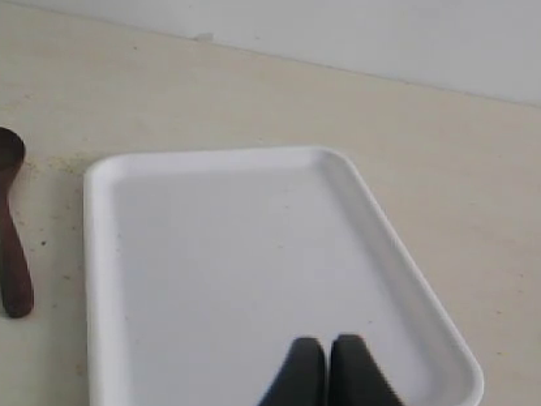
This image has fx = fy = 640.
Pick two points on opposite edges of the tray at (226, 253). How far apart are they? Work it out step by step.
Physical size ≈ 20.2 cm
Edge pixels: (89, 320), (441, 305)
Apparent size = sqrt((441 - 89)^2 + (320 - 305)^2) = 352 px
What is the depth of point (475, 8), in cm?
61.8
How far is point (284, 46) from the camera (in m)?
0.671
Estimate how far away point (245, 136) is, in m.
0.539
